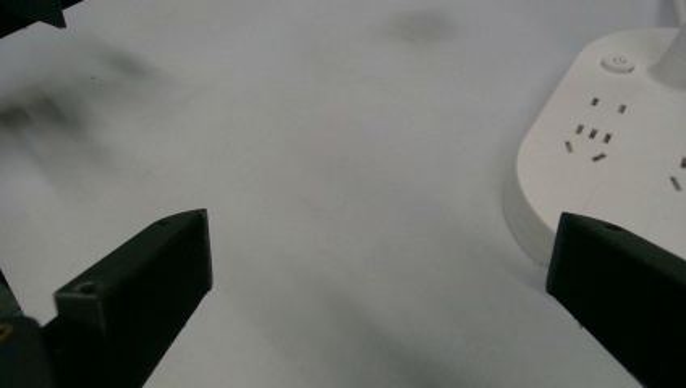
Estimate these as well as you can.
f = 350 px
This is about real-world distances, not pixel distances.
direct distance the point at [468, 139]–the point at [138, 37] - 0.361 m
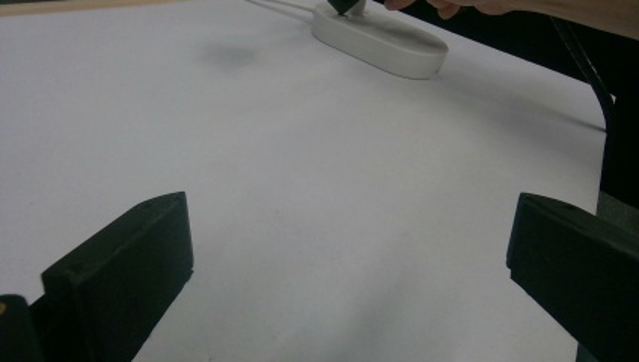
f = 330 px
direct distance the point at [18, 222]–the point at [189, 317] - 0.102 m
